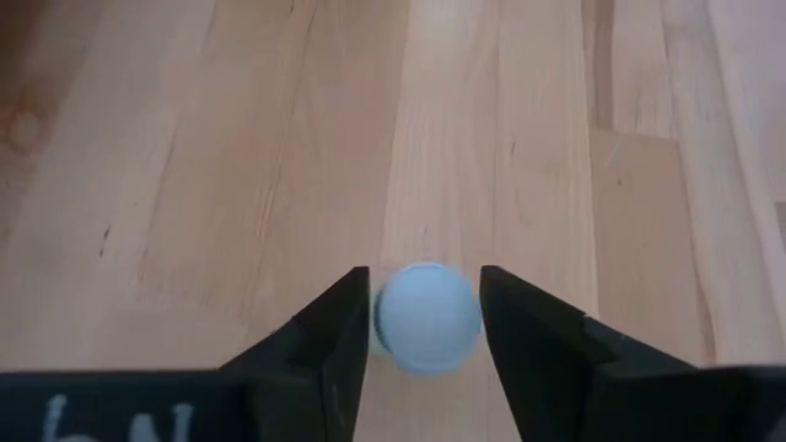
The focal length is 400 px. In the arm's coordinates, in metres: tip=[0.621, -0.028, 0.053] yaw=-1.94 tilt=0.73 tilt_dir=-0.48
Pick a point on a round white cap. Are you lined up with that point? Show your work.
Round white cap: at (426, 318)
Going straight down, the gripper lands at: (430, 287)
Gap right in the image ≈ -0.004 m
Gap up in the image ≈ -0.010 m
Image right, in the arm's axes = (cos(yaw), sin(yaw)) = (cos(-1.94), sin(-1.94)) = (-0.361, -0.933)
Image up, in the arm's axes = (-sin(yaw), cos(yaw)) = (0.933, -0.361)
Move = gap right × image right + gap up × image up = -0.004 × (-0.361, -0.933) + (-0.010) × (0.933, -0.361) = (-0.008, 0.007) m
New position = tip + move = (0.621, -0.028) + (-0.008, 0.007) = (0.613, -0.021) m
Length of the move = √((-0.008)² + 0.007²) = 0.011 m
Lined up (within 0.02 m)? 0.011 < 0.02, so yes
